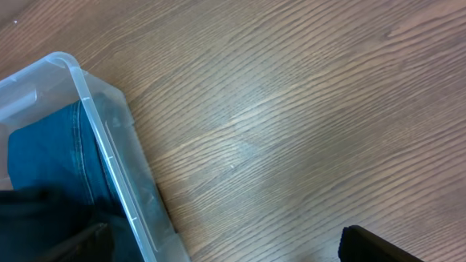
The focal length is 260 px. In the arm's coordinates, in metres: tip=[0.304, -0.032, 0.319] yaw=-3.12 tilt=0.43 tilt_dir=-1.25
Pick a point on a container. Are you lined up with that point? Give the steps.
Container: at (50, 83)
Going straight down, the gripper lands at: (254, 160)
Gap right in the image ≈ -0.281 m
Gap up in the image ≈ 0.112 m
Image right, in the arm's axes = (cos(yaw), sin(yaw)) = (cos(-3.12), sin(-3.12)) = (-1.000, -0.022)
Image up, in the arm's axes = (-sin(yaw), cos(yaw)) = (0.022, -1.000)
Move = gap right × image right + gap up × image up = -0.281 × (-1.000, -0.022) + 0.112 × (0.022, -1.000) = (0.283, -0.106) m
New position = tip + move = (0.304, -0.032) + (0.283, -0.106) = (0.587, -0.138) m
Length of the move = √(0.283² + (-0.106)²) = 0.302 m
Lined up (within 0.02 m)? 0.302 ≥ 0.02, so no
